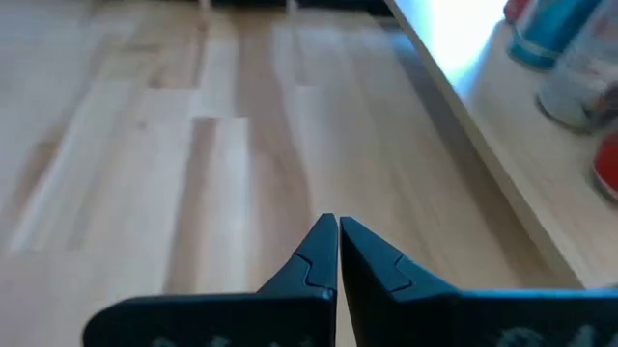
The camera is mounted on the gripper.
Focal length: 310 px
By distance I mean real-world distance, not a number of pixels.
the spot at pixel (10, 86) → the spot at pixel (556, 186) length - 16 inches.
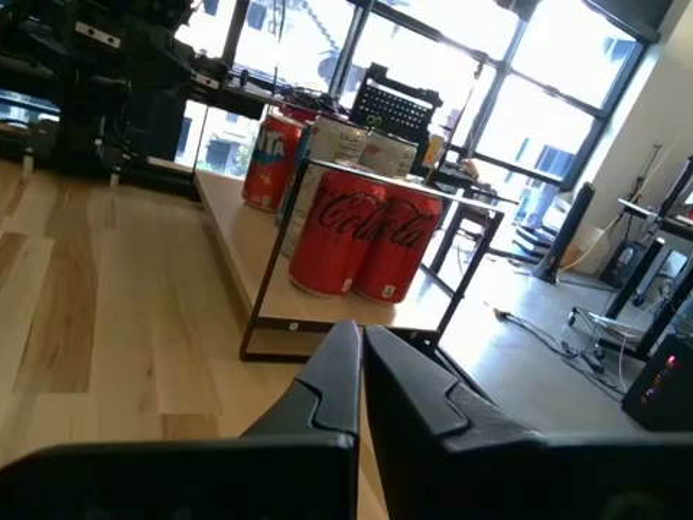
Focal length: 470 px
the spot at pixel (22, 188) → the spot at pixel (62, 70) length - 6 inches.
